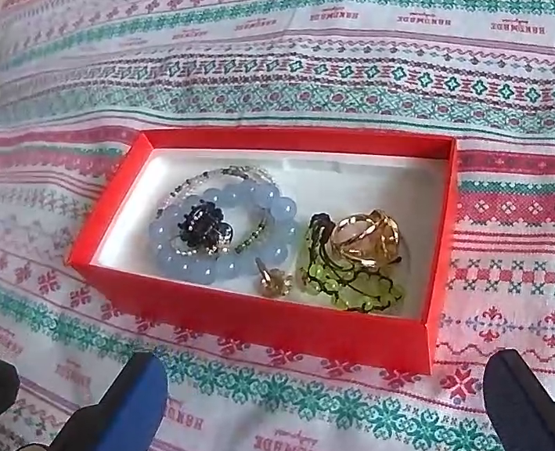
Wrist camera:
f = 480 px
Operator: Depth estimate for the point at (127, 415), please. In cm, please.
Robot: 8.7 cm
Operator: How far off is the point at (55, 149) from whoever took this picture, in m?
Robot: 0.364 m
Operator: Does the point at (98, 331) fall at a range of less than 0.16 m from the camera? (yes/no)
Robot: no
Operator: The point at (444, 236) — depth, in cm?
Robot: 17.5 cm
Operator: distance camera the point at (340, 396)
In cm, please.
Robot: 19.7 cm
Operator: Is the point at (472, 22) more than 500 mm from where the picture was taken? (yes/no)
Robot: no
